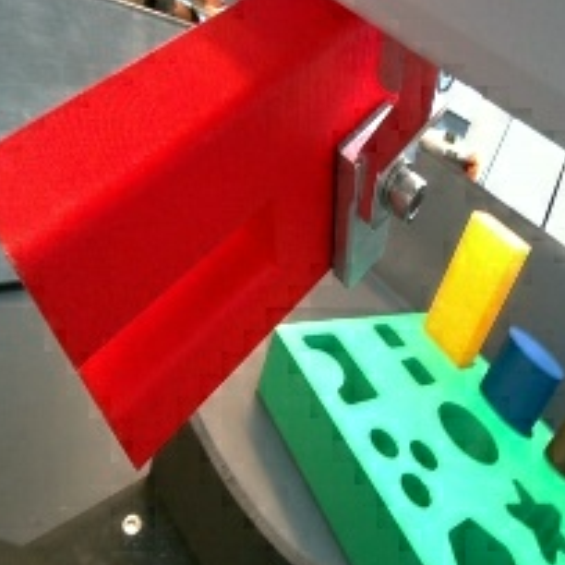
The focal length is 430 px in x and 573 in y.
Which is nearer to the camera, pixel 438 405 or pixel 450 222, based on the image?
pixel 438 405

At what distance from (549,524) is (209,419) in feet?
0.86

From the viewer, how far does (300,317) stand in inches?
18.29

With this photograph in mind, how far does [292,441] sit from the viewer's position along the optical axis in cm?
32.3

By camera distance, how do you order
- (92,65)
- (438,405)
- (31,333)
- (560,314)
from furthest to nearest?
(560,314), (92,65), (438,405), (31,333)

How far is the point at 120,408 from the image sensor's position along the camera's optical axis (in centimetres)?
10.2

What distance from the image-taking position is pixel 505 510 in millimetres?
283

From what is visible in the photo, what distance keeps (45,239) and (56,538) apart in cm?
19.1

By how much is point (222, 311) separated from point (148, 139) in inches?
1.60

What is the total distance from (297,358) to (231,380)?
67 mm

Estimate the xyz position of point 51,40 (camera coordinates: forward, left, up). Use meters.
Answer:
(0.395, 0.203, 0.160)

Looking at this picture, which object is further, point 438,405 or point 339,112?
point 438,405

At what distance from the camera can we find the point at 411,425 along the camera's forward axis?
315mm

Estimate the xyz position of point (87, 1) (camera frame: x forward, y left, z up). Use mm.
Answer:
(428, 186, 202)

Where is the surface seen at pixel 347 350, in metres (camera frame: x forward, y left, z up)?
(0.356, -0.054, -0.042)

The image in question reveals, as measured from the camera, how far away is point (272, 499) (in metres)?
0.29

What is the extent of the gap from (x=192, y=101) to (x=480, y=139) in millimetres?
649

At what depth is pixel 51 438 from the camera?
0.27m

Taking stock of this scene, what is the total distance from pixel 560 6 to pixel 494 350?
0.52 metres

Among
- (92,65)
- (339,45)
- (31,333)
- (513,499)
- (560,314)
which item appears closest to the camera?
(339,45)

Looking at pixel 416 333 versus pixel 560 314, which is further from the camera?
pixel 560 314

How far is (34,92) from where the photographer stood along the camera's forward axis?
1.231 ft

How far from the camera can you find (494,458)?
0.33 meters
